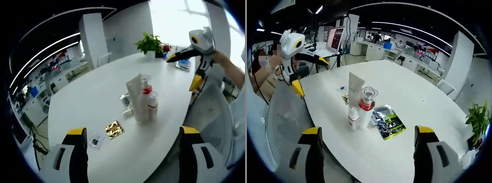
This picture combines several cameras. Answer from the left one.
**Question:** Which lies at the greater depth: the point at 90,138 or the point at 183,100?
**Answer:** The point at 183,100 is more distant.

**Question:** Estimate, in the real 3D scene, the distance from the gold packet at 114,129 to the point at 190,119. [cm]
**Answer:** I'd say 31.8 centimetres.

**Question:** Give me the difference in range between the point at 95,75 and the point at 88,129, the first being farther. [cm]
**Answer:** 53.4 centimetres behind.

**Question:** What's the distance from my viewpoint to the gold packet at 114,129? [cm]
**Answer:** Estimated at 29.1 centimetres.

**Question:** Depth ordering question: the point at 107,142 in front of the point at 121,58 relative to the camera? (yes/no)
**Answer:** yes

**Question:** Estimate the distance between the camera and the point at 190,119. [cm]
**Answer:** About 25.9 centimetres from the camera.

